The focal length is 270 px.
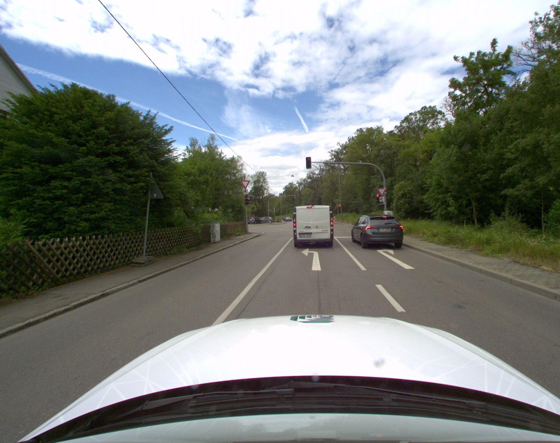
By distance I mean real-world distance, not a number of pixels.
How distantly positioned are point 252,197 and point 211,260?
6501cm

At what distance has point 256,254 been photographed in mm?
10799

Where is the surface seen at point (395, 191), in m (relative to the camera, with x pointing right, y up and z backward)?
(12.35, 3.14, -26.94)

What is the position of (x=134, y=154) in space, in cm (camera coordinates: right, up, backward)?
(-433, 200, -852)

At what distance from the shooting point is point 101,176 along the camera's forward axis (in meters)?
7.69

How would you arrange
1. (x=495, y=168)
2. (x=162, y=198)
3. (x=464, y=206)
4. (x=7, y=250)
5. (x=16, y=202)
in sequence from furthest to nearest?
1. (x=464, y=206)
2. (x=495, y=168)
3. (x=162, y=198)
4. (x=16, y=202)
5. (x=7, y=250)

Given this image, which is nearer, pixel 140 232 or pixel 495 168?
pixel 140 232

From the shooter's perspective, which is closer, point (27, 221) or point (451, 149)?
point (27, 221)

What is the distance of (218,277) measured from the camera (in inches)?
273

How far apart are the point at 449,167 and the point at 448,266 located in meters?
11.5

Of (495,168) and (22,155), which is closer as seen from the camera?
(22,155)

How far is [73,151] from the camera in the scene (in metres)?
7.67

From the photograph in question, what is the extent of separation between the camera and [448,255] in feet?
25.5

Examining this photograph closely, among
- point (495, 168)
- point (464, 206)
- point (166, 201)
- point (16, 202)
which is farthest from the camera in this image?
point (464, 206)

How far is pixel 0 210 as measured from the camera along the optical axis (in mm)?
7907

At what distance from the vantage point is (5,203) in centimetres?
762

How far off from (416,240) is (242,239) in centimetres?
1025

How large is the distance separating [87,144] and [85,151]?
0.62 metres

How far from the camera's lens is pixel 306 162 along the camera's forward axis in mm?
22615

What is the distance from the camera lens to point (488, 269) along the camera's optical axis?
5.77 metres

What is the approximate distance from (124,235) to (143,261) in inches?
39.8

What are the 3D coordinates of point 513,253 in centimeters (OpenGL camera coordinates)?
(673, -91, -698)

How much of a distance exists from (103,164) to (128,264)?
3078 millimetres
